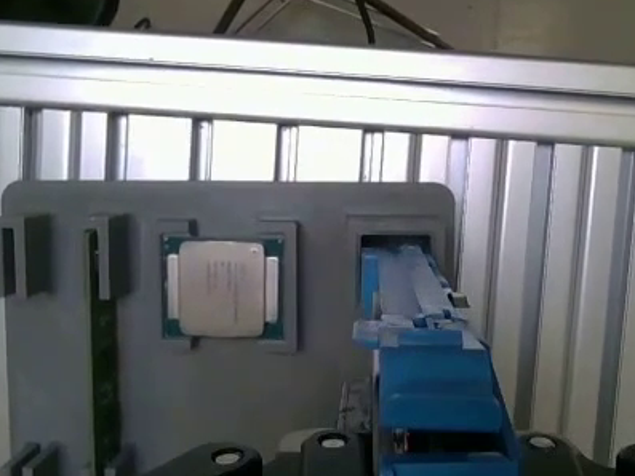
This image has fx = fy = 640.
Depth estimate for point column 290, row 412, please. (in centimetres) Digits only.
29.7
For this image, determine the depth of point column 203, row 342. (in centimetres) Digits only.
29.6
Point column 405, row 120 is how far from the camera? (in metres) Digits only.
0.288
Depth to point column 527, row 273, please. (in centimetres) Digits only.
29.0
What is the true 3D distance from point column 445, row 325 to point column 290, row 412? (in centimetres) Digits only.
17.1
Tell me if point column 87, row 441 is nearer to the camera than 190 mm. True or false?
false
